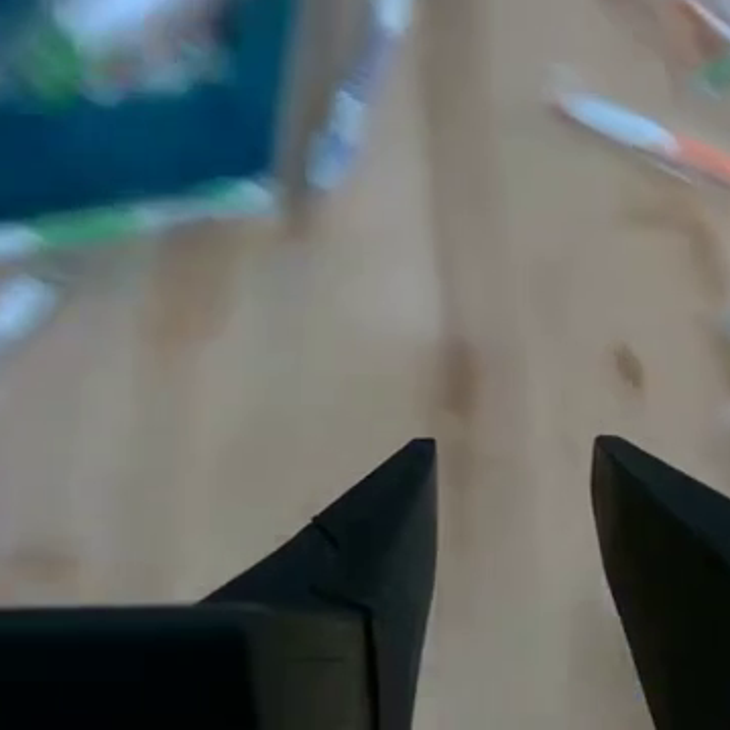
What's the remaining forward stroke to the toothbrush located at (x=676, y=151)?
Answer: Estimated 22.7 centimeters.
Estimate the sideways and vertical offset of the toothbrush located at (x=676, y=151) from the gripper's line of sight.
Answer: Shift it 8.7 centimeters to the right and 3.8 centimeters up.
